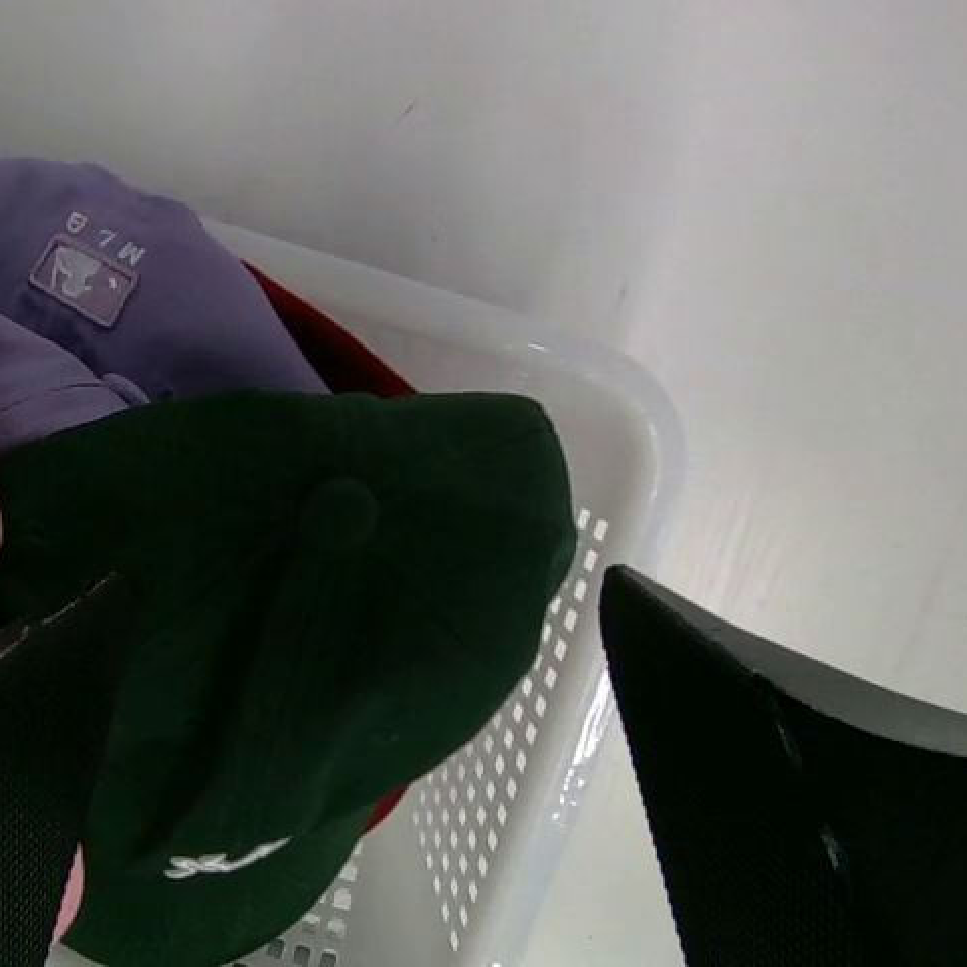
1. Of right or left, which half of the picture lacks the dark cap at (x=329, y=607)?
right
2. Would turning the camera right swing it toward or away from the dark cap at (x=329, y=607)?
away from
